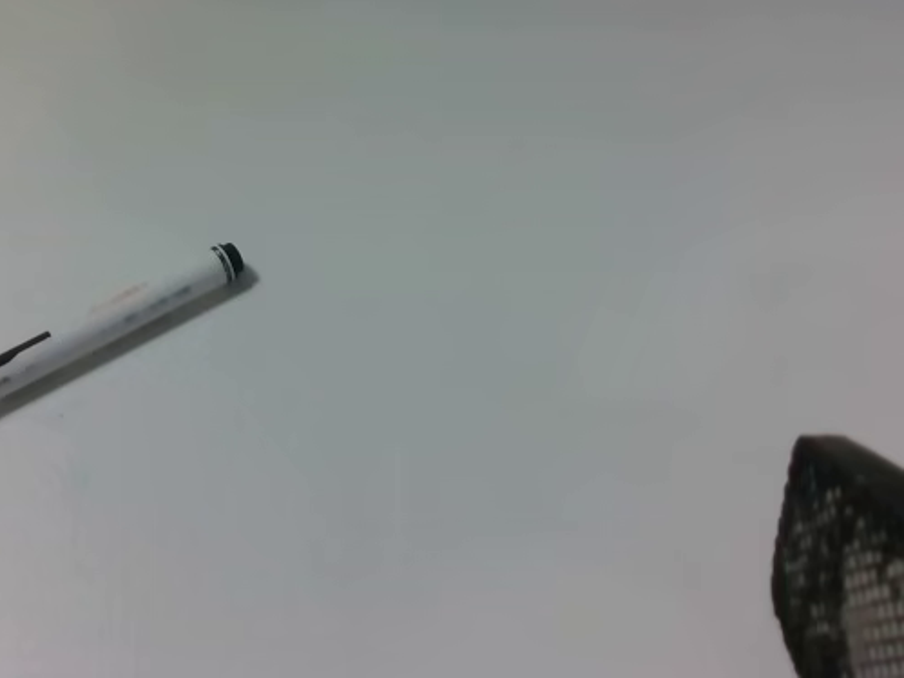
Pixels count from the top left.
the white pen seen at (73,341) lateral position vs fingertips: left by 0.097 metres
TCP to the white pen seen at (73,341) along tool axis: 0.269 metres
